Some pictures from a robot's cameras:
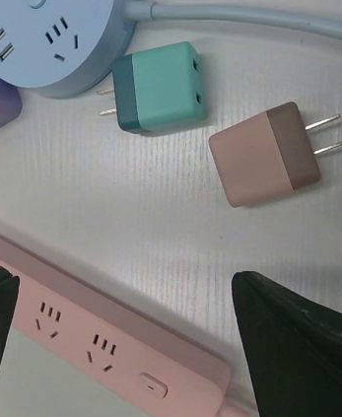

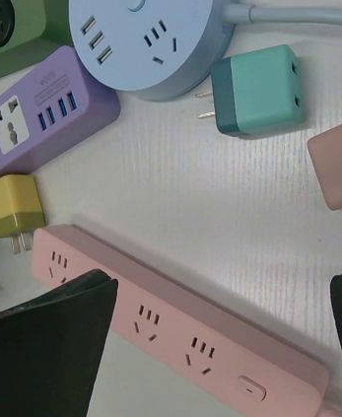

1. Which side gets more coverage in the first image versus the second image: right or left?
Right
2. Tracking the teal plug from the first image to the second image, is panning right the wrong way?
No
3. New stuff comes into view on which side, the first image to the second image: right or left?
Left
